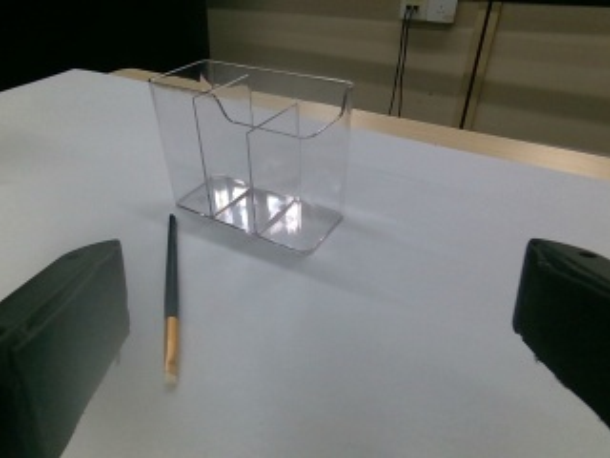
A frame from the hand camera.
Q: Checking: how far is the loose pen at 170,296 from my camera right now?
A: ~24.3 cm
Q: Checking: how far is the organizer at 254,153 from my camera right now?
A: ~25.3 cm
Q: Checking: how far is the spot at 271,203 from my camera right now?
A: ~26.9 cm
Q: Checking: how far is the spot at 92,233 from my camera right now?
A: ~30.1 cm
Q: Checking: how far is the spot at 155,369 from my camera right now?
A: ~20.9 cm
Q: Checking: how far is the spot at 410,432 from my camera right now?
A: ~18.6 cm
